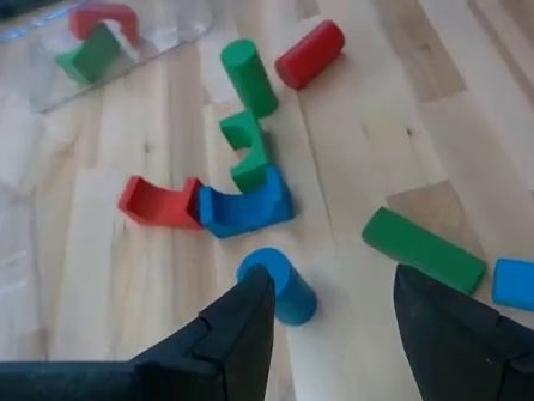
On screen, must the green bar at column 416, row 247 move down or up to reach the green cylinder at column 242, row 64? up
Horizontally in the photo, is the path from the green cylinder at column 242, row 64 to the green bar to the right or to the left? right
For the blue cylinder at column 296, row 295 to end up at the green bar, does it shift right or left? right
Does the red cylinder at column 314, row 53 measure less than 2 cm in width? No.
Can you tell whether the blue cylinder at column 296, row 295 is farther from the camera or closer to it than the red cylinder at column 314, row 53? closer
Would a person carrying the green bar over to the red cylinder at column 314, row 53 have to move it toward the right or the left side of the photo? left
